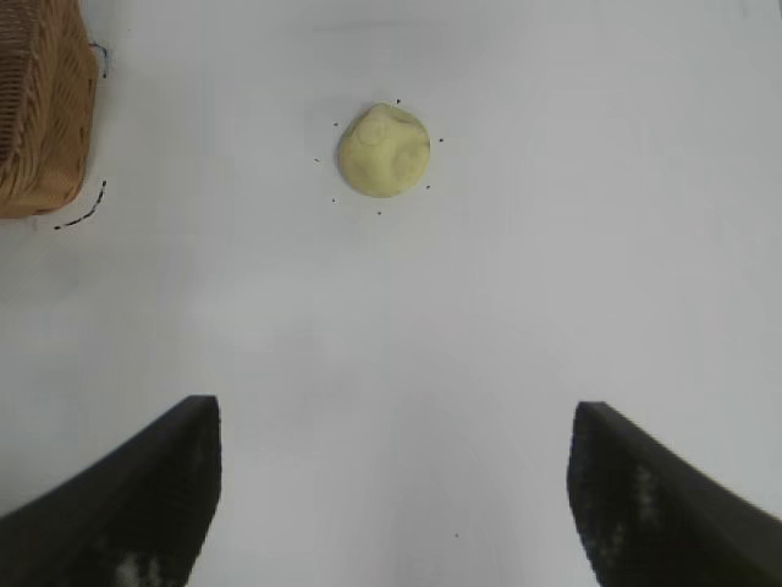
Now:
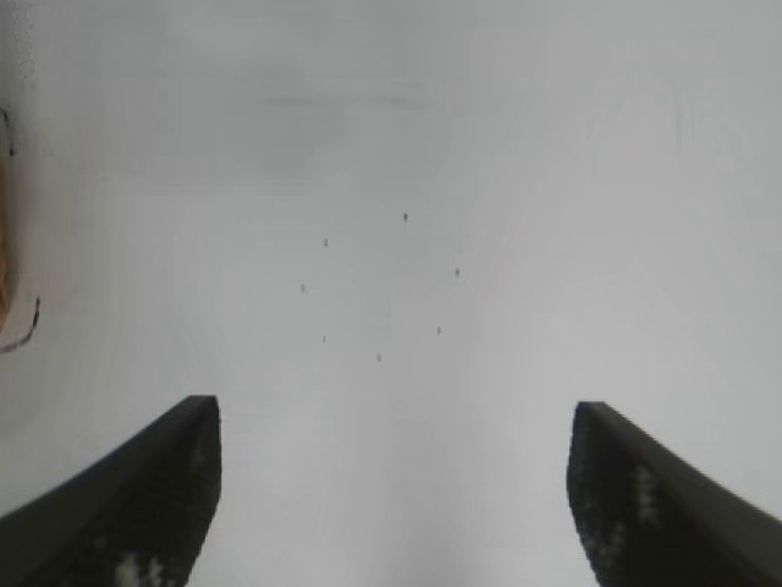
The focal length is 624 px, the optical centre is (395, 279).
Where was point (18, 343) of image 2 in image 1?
[82, 217]
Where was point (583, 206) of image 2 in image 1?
[538, 90]
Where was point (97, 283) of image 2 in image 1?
[155, 165]
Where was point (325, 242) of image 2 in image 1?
[337, 126]
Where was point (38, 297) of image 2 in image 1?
[104, 181]
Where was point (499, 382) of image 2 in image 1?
[482, 226]
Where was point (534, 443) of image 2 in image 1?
[516, 276]
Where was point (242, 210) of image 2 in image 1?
[273, 107]
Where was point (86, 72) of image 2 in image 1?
[165, 22]
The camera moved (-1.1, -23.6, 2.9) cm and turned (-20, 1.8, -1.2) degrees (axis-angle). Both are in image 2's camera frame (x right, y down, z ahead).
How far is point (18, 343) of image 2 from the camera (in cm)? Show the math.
In image 1: (82, 217)
Lens distortion: small
Without the rotation = (82, 217) rotated by (20, -1.8, 1.2) degrees = (26, -32)
Shift in y = -32 − 343 = -375 px
Pixels from centre = -32 − 279 = -311 px
Depth = (focal length × move down − pixels from centre × move ahead) ÷ shift = (624 × (-23.6) − (-311) × 2.9) ÷ (-375) = (-14726.4 − (-901.9)) ÷ (-375) = -13824.5 ÷ (-375) = 36.9 cm
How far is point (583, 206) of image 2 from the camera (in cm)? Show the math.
In image 1: (538, 90)
Lens distortion: small
Without the rotation = (538, 90) rotated by (20, -1.8, 1.2) degrees = (550, -182)
Shift in y = -182 − 206 = -388 px
Pixels from centre = -182 − 279 = -461 px
Depth = (focal length × move down − pixels from centre × move ahead) ÷ shift = (624 × (-23.6) − (-461) × 2.9) ÷ (-388) = (-14726.4 − (-1336.9)) ÷ (-388) = -13389.5 ÷ (-388) = 34.5 cm
